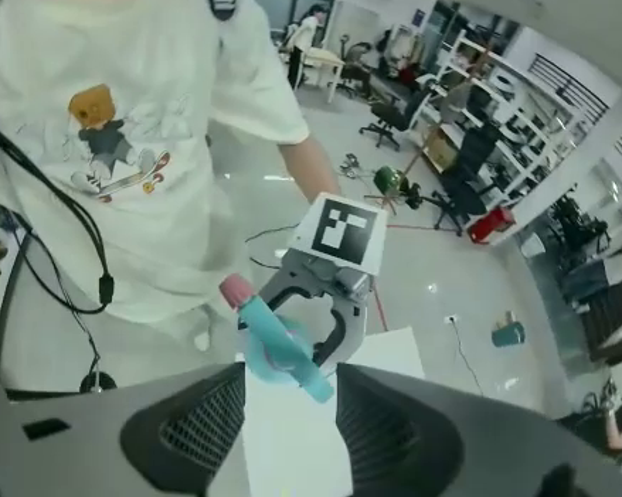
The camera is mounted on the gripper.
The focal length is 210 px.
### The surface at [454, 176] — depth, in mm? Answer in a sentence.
The camera is separated from the surface at [454, 176] by 2297 millimetres.

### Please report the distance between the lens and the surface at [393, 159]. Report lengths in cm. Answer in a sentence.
The surface at [393, 159] sits 303.2 centimetres from the camera.

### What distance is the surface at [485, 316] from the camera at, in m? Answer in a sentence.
Measured from the camera, the surface at [485, 316] is 1.991 metres away.

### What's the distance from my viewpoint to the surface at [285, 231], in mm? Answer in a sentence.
The surface at [285, 231] lies at roughly 1794 millimetres from the camera.

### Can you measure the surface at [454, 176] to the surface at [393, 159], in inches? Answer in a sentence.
As the crow flies, the surface at [454, 176] to the surface at [393, 159] is 39.2 inches.

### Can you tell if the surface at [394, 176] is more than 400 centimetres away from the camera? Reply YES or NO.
NO

